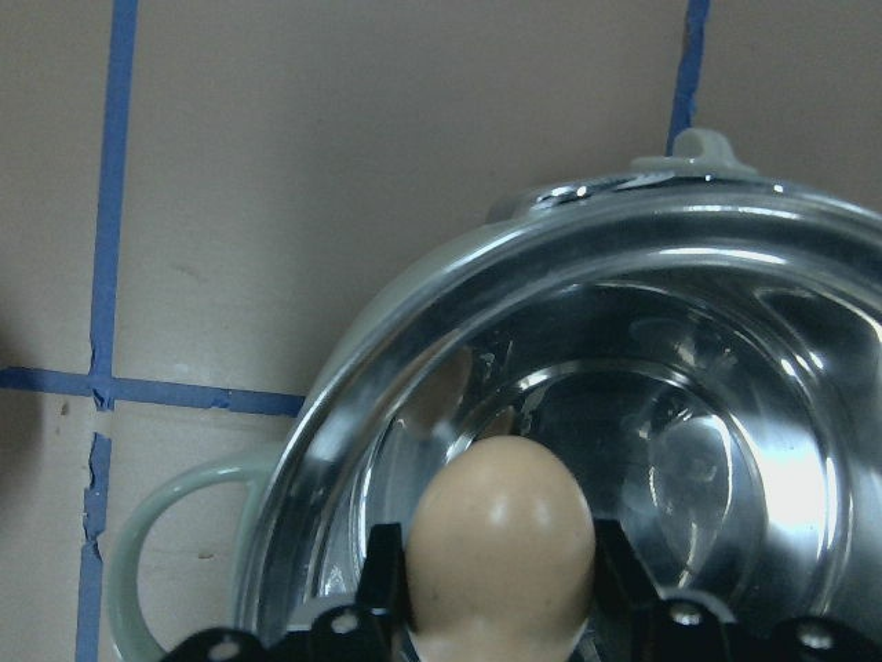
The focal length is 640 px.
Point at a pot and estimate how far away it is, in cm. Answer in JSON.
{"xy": [751, 472], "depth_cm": 25.0}
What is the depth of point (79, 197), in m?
0.270
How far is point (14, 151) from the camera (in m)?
0.267
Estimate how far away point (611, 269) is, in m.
0.175
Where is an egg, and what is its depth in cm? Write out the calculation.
Position in the image: (500, 538)
Opposite edges: (405, 548), (593, 548)
Size in pixels = 593 - 405 = 188 px
Actual size: about 4.2 cm
Distance from the camera = focal length * actual size / size in pixels = 640 * 4.2 / 188 = 14.3 cm
